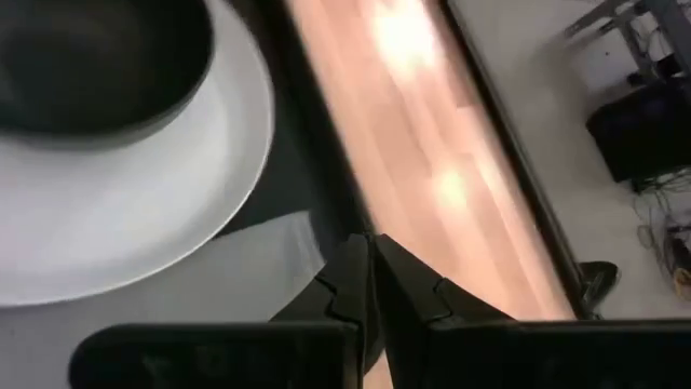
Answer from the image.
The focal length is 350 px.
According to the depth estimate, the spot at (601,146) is 258.4 cm from the camera.
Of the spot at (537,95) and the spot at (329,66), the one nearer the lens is the spot at (329,66).
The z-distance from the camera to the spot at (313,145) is 31.4 cm.
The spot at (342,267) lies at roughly 8.1 cm from the camera.
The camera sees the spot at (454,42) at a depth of 46.0 cm.
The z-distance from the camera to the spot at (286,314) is 6.2 cm.
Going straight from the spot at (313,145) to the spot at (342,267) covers 24.2 cm.
